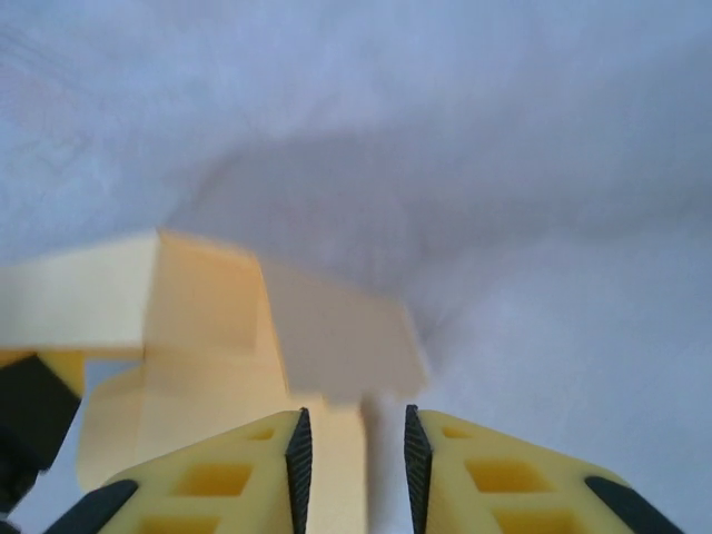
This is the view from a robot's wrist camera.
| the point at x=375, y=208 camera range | 0.223 m |
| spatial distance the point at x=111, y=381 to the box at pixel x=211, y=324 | 0.199 m |
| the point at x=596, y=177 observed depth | 0.174 m |
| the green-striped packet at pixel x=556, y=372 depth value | not in view |
